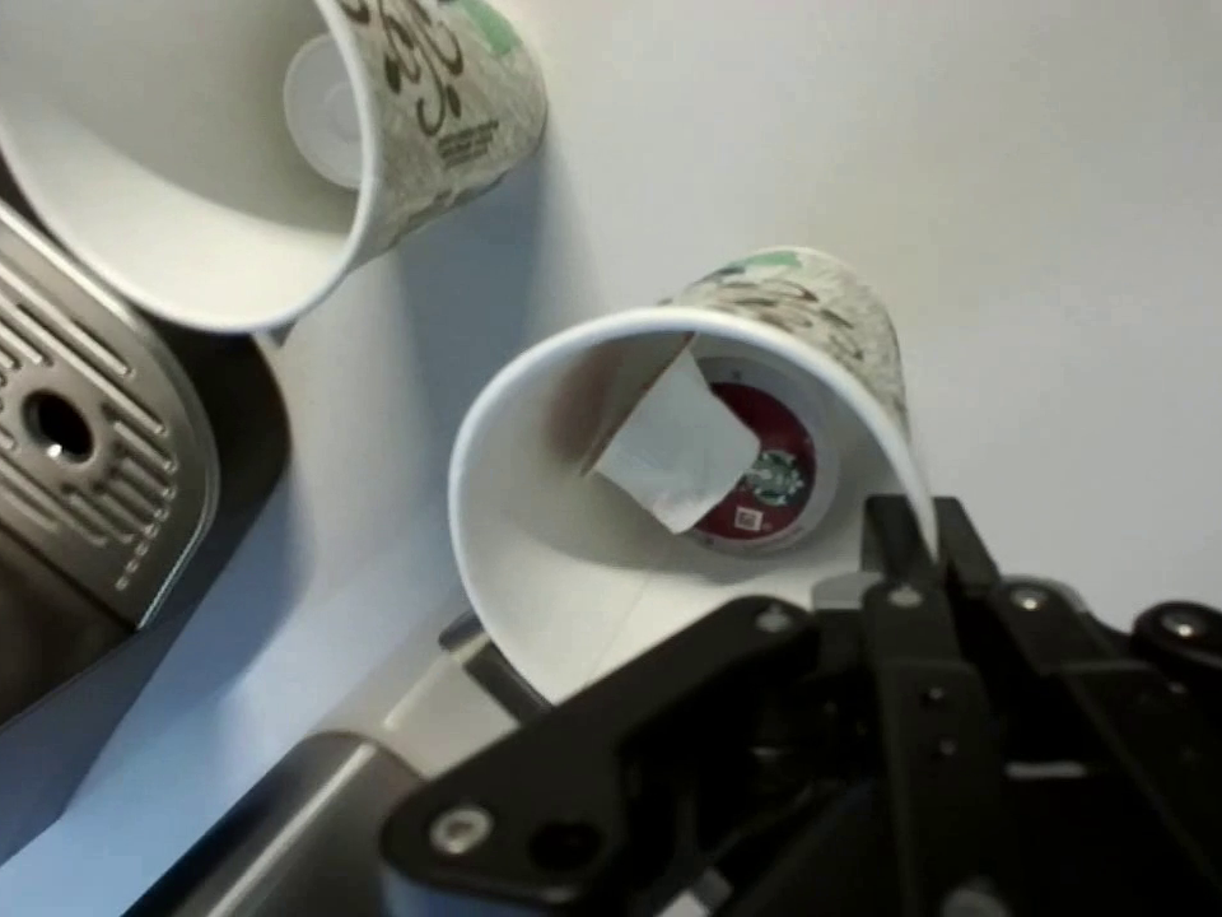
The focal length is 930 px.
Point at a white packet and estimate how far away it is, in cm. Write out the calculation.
Location: (680, 445)
Edges: (637, 404), (736, 483)
Size in pixels = sqrt((736 - 637)**2 + (483 - 404)**2) = 127 px
Actual size ~ 2.9 cm
Distance = focal length * actual size / size in pixels = 930 * 2.9 / 127 = 21.2 cm
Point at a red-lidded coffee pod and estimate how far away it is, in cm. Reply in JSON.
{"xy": [774, 479], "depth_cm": 22.0}
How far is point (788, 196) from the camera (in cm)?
27.3
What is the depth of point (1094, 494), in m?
0.286
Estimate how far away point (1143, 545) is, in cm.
28.9
